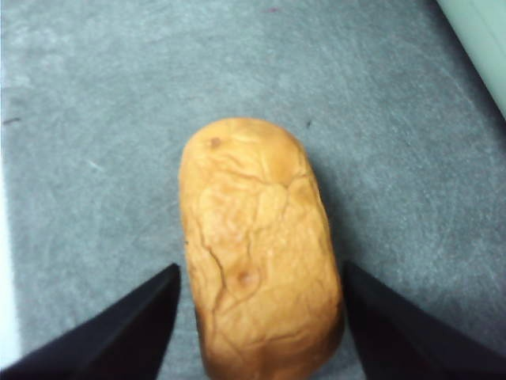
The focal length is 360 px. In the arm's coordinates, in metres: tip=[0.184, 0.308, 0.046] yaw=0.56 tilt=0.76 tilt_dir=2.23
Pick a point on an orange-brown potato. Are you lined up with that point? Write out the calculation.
Orange-brown potato: pixel (258, 237)
Spot straight below the gripper: (262, 274)
Gap right in the picture: about 0.001 m
Gap up in the picture: about 0.007 m
Picture right, in the arm's axes = (cos(yaw), sin(yaw)) = (cos(0.56), sin(0.56)) = (0.847, 0.531)
Picture up, in the arm's axes = (-sin(yaw), cos(yaw)) = (-0.531, 0.847)
Move = gap right * picture right + gap up * picture up = 0.001 * (0.847, 0.531) + 0.007 * (-0.531, 0.847) = (-0.003, 0.006) m
New position = tip + move = (0.184, 0.308) + (-0.003, 0.006) = (0.181, 0.314) m
Length of the move = sqrt((-0.003)^2 + 0.006^2) = 0.007 m
Lined up (within 0.02 m)? 0.007 < 0.02, so yes
